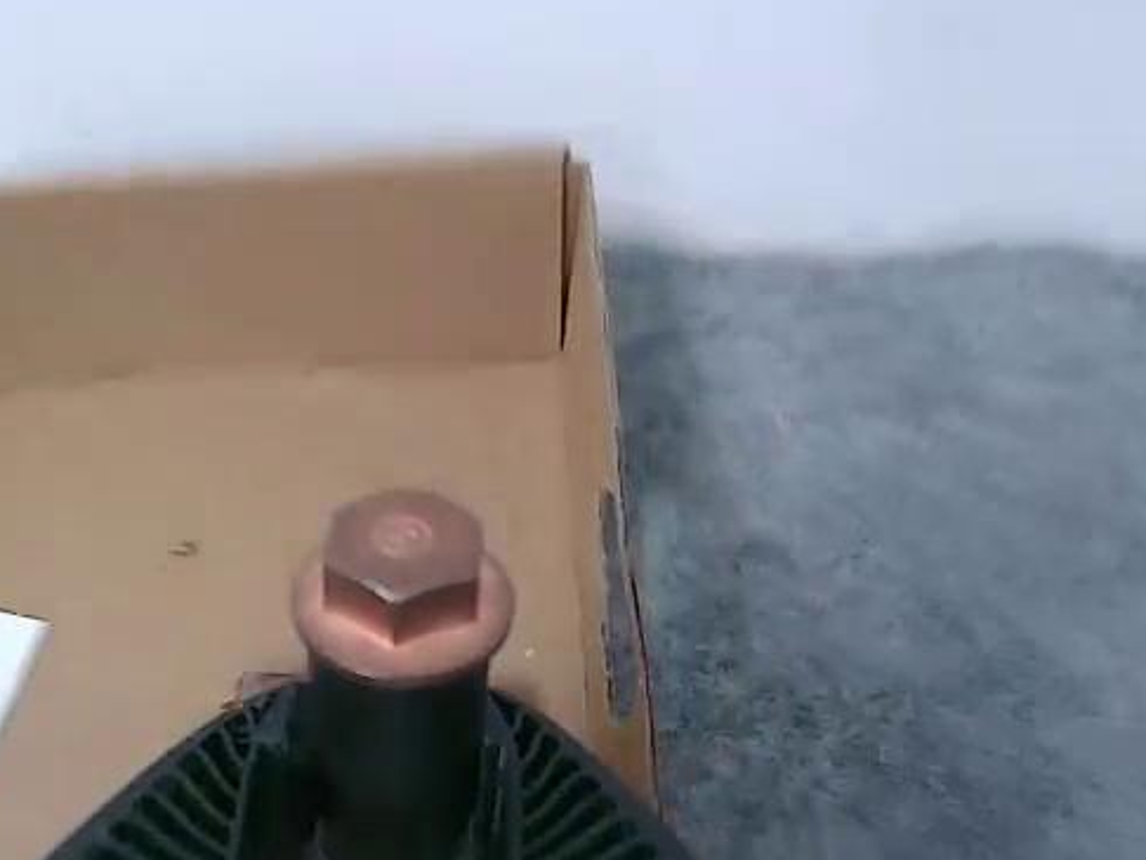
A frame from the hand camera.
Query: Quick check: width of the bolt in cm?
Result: 1.5 cm
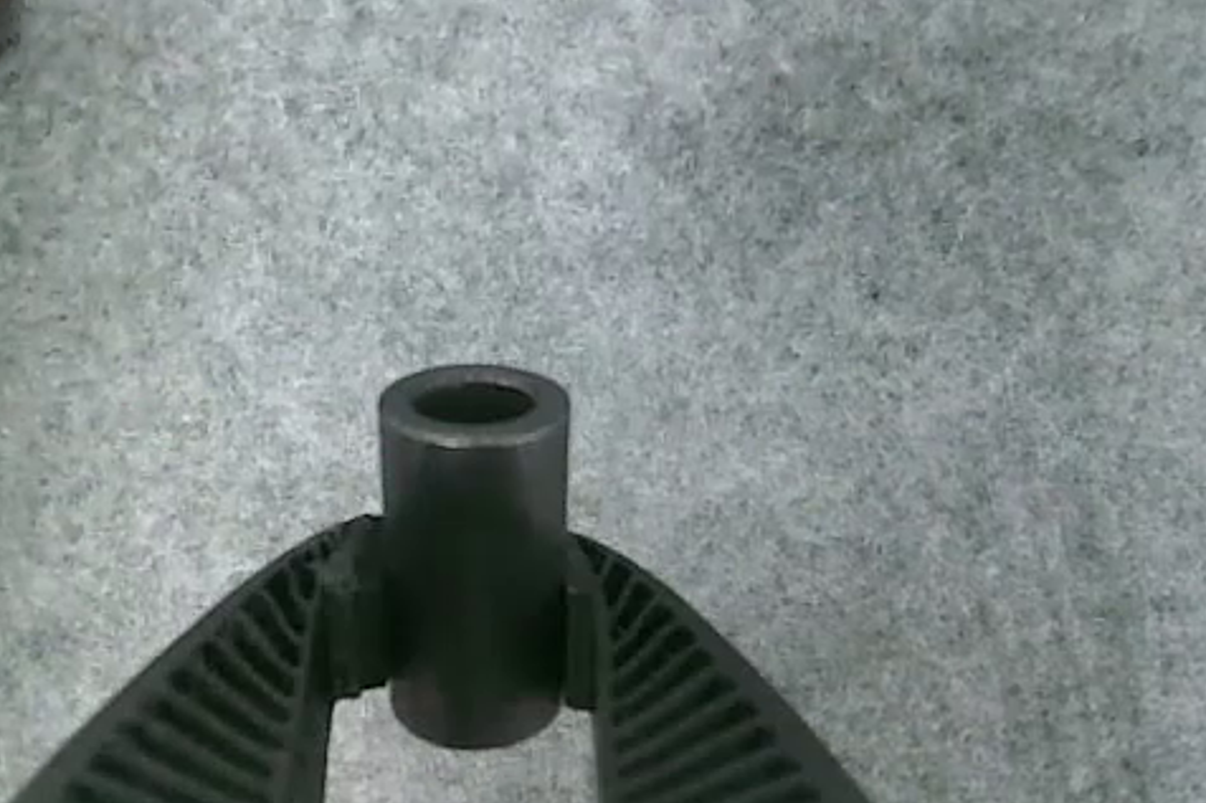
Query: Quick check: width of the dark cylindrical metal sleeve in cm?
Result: 1.9 cm
